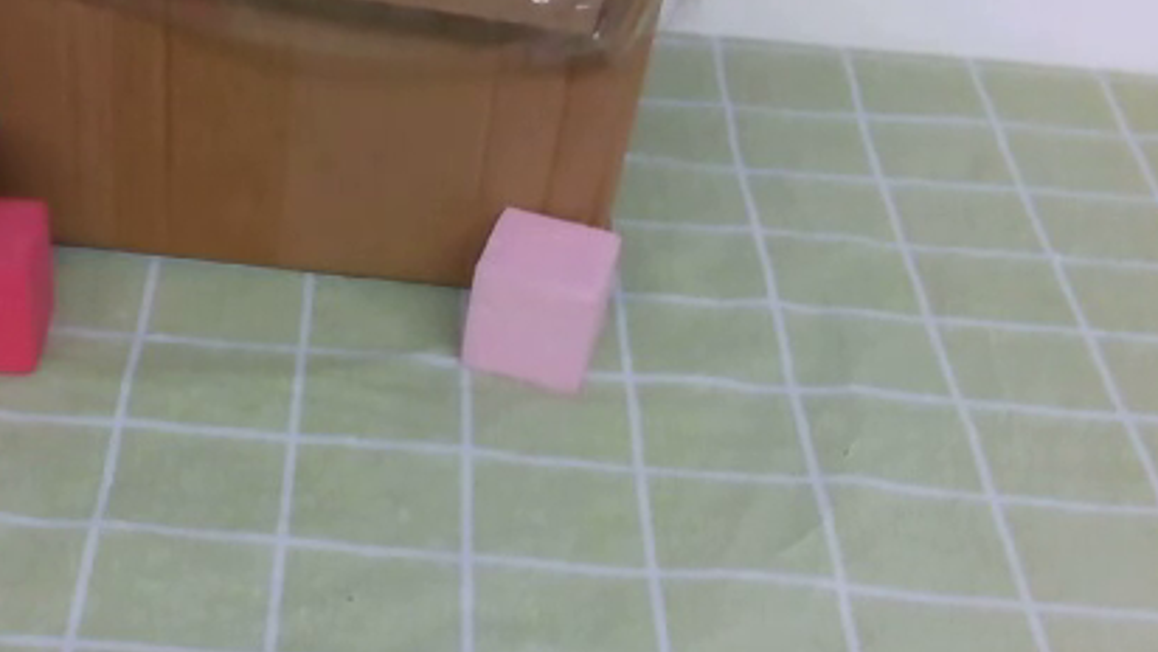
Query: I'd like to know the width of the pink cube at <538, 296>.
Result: I'd say 4.0 cm.
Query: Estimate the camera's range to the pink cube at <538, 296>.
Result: Close to 51.6 cm.
